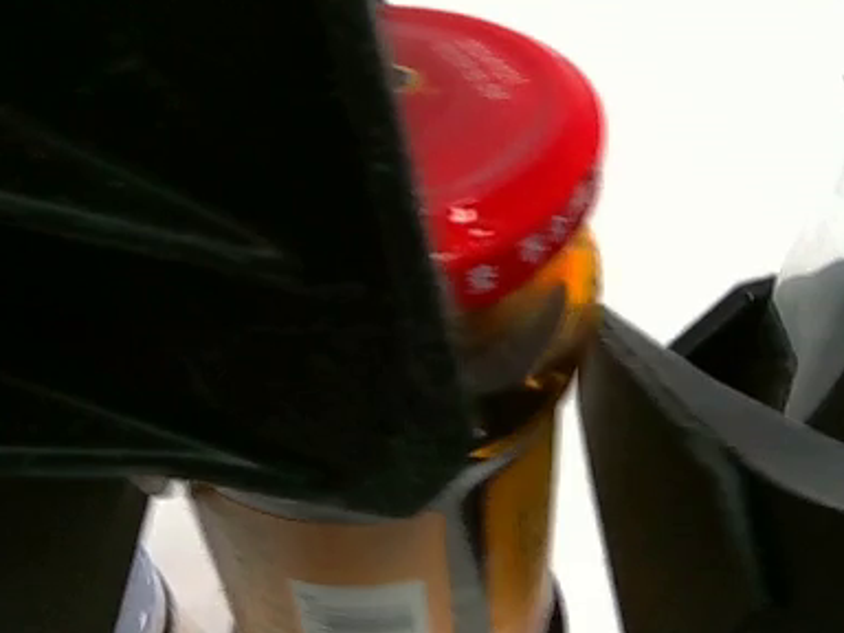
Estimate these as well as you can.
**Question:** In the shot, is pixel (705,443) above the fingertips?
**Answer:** no

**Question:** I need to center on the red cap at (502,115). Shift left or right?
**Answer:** right

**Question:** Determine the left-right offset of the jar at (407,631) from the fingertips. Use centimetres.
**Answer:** right: 0.6

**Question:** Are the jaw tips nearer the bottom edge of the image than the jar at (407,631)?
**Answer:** no

